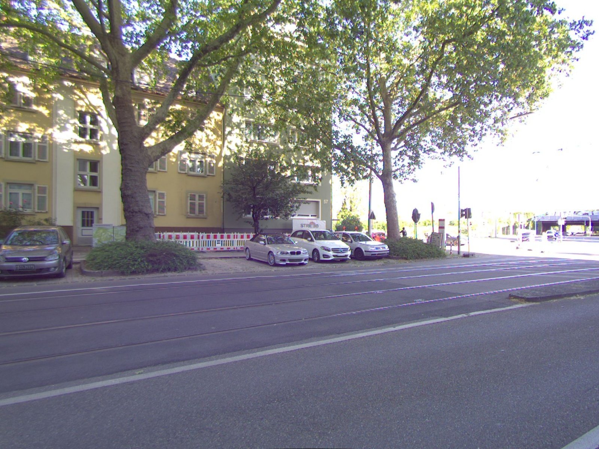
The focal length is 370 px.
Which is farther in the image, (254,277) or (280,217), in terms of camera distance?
(280,217)

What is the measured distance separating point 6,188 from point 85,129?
5.39 m

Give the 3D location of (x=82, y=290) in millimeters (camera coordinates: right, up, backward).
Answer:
(-4790, -1404, -8366)

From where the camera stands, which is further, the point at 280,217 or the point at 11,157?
the point at 280,217

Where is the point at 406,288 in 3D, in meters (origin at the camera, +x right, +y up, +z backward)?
(2.49, -1.44, -8.50)

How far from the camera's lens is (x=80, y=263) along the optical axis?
13.3 metres

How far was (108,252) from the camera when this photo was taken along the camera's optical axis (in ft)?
42.6

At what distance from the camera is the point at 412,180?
25.5m

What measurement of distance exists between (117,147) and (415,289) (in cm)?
1207

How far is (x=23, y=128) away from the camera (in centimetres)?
2228

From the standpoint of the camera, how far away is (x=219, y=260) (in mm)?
16578

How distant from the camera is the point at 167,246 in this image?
46.5 feet

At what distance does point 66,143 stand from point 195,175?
7.99m

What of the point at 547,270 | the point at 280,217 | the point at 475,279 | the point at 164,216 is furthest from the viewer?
the point at 280,217

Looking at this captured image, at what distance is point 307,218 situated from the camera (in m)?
30.7

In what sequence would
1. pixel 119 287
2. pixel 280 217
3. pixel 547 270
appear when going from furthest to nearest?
pixel 280 217 > pixel 547 270 > pixel 119 287

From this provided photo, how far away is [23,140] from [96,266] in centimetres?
1521

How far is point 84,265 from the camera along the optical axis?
42.6ft

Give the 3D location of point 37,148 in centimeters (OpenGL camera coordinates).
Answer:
(-1551, 433, -2258)

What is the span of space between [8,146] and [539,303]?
1069 inches

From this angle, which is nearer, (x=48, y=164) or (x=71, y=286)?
(x=71, y=286)

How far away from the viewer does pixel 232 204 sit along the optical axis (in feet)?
86.0

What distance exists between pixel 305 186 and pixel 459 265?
19.1m
